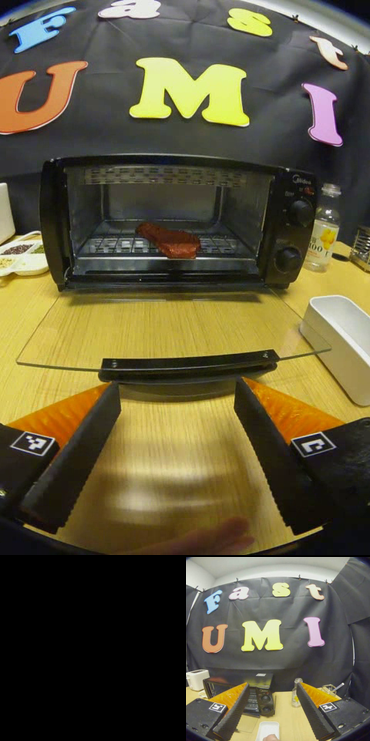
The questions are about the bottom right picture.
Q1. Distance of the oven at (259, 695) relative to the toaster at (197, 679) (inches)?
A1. Best guess: 23.5in.

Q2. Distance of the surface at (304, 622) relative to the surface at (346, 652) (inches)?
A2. Best guess: 21.3in.

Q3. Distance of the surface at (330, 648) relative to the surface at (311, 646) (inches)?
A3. Best guess: 7.7in.

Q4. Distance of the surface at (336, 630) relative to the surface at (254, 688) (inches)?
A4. Best guess: 35.4in.

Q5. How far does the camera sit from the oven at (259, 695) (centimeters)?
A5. Around 33.2cm.

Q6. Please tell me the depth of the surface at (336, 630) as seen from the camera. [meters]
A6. 0.781m from the camera.

